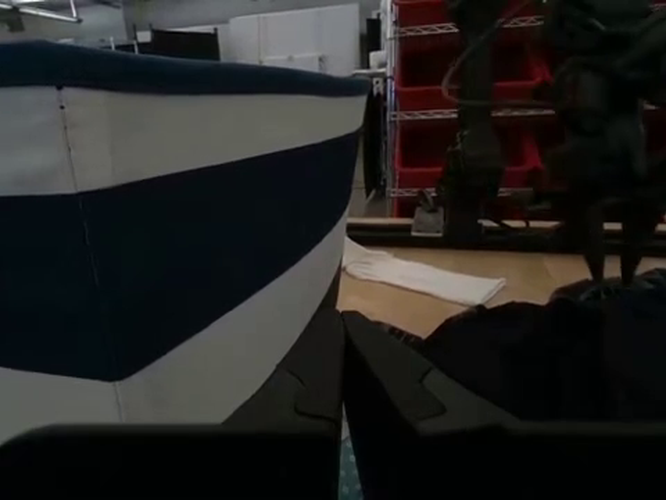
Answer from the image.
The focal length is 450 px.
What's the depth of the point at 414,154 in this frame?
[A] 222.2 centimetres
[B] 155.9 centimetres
[A]
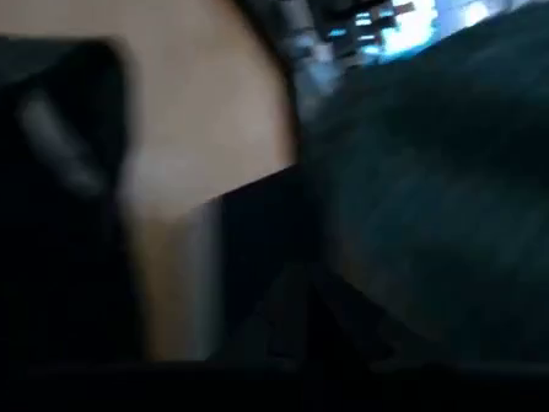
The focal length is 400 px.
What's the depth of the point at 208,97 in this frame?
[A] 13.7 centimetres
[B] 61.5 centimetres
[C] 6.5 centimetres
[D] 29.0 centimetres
[D]
